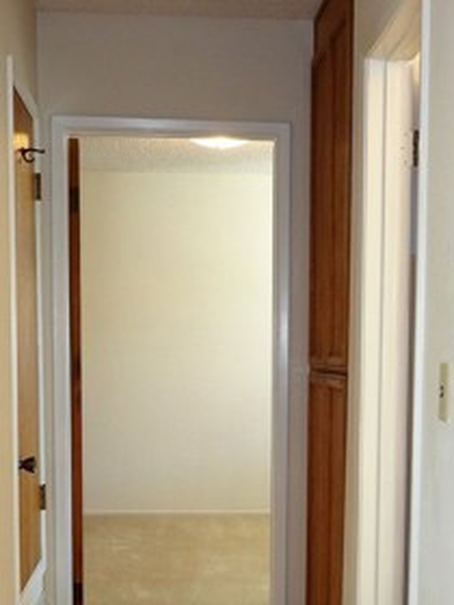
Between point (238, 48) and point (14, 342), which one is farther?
point (238, 48)

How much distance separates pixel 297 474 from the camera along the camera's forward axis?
136 inches

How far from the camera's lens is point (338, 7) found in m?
3.06

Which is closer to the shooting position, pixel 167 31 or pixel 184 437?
pixel 167 31

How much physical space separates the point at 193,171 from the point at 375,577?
479cm

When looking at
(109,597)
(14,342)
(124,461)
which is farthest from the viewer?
(124,461)

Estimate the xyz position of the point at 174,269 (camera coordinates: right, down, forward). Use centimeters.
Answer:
(-39, -23, 689)

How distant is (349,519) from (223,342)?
4.37 m

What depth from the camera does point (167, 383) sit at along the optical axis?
22.5 ft

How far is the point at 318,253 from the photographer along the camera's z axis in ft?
10.8

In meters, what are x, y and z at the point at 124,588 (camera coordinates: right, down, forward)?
(-0.54, 1.50, 4.70)

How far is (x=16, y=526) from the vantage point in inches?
102

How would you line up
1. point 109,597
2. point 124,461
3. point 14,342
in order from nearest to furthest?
point 14,342
point 109,597
point 124,461

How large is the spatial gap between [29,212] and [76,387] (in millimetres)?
704

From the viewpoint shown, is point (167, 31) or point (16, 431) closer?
point (16, 431)

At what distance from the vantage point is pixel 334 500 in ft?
9.69

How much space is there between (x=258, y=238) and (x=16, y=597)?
4.63 metres

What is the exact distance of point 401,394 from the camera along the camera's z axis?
243 centimetres

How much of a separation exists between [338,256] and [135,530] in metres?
3.81

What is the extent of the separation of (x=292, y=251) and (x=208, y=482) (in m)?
3.69

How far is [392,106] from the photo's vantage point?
2.49m

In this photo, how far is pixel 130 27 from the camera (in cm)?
351

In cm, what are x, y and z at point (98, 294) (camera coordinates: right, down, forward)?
(-94, -4, 685)
